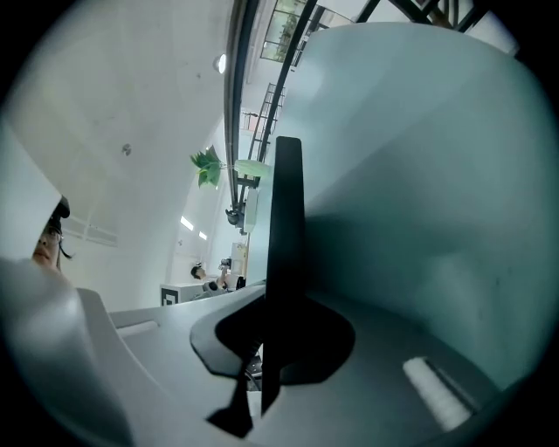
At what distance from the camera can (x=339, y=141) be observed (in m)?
0.087

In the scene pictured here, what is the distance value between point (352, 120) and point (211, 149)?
48.6cm

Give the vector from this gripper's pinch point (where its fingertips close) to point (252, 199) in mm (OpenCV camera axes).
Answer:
(-159, -197, 726)

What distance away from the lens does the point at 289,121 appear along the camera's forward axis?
278mm

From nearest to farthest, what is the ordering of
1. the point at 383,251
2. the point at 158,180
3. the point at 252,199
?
the point at 383,251 < the point at 252,199 < the point at 158,180

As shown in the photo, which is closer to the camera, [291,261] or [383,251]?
[383,251]

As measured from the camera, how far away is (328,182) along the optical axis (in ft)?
0.317

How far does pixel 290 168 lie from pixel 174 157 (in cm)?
320.9

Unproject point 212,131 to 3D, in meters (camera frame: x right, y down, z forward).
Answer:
(-1.772, -2.434, 2.923)

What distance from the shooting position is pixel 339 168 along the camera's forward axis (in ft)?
0.278

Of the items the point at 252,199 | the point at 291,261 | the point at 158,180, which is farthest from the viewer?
the point at 158,180

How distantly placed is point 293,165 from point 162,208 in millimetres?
2898

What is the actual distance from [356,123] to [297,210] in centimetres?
7.2

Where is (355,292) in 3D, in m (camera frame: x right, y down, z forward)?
(0.047, 0.044, 0.070)

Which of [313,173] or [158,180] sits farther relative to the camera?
[158,180]

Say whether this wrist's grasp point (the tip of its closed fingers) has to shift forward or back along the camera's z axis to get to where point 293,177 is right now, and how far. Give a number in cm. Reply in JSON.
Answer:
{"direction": "back", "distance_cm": 2.8}

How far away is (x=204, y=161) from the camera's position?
15.73 inches

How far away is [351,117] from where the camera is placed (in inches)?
2.86

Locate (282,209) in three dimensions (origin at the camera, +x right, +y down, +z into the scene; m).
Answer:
(0.002, -0.007, 0.074)

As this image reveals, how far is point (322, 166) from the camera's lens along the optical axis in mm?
109

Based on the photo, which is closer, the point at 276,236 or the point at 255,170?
the point at 276,236

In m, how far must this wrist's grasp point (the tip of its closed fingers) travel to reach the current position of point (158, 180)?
2.916

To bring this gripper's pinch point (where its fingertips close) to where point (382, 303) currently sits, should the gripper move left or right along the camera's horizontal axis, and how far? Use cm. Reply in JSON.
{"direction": "right", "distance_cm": 5.9}

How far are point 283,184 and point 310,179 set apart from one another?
6.6cm

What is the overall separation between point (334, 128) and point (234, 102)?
0.647m

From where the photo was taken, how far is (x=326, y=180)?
0.101m

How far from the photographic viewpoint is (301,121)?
0.184 m
